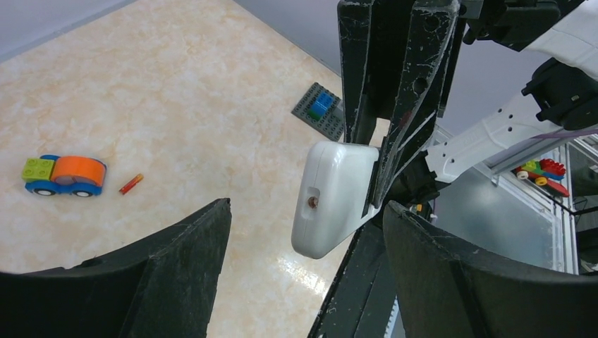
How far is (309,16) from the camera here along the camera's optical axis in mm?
819

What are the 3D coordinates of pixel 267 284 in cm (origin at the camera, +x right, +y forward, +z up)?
(-6.2, 51.8, -19.8)

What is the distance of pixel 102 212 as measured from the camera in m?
0.478

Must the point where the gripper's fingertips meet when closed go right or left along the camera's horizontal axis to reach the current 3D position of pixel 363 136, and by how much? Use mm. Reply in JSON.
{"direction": "right", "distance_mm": 41}

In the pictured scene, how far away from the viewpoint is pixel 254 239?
1.790 feet

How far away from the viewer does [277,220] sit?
1.899 ft

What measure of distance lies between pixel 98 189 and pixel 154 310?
490 millimetres

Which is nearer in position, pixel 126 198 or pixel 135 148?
pixel 126 198

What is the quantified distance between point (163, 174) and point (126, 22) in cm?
38.4

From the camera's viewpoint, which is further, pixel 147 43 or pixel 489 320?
pixel 147 43

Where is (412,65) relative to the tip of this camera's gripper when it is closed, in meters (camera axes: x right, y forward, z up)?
(0.061, 0.022, 0.078)

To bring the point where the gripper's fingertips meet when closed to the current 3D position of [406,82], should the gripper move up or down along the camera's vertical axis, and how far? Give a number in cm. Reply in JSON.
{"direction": "up", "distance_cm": 7.0}

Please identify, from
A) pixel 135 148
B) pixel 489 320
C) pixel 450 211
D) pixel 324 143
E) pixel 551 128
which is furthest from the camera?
pixel 450 211

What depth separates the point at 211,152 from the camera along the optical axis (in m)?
0.594

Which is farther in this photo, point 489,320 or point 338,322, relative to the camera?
point 338,322

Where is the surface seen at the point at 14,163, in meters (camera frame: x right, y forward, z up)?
(-0.446, 0.464, 0.008)

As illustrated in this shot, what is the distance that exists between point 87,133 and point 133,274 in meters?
0.576

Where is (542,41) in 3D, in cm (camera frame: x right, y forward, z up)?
(24.0, 30.2, 12.8)

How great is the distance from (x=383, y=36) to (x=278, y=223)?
0.442 metres

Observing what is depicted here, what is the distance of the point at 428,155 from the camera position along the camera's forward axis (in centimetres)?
57.5

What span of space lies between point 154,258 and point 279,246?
0.493m

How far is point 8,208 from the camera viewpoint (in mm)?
436

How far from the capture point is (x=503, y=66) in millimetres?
697

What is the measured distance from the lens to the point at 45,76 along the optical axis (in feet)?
1.787

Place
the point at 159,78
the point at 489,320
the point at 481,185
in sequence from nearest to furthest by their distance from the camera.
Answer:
the point at 489,320, the point at 159,78, the point at 481,185

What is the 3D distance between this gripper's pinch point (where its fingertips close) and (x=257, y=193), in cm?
45.0

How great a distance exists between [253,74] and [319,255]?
0.659 meters
